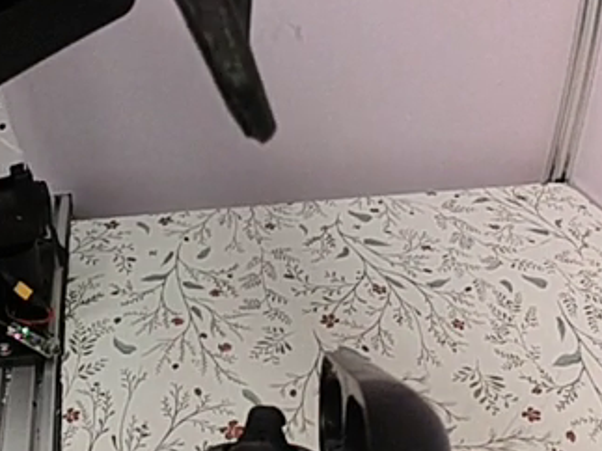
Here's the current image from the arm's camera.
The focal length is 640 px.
The scene depth at the spot at (x=217, y=382) is five hundred twelve millimetres.
Relative to the camera, the spot at (x=23, y=32) sits at a depth of one hundred thirty-six millimetres.
Of the spot at (x=97, y=232) and the spot at (x=438, y=140), the shallower in depth is the spot at (x=97, y=232).
In this image, the depth of the spot at (x=528, y=250) is roughly seven hundred thirty-one millimetres.
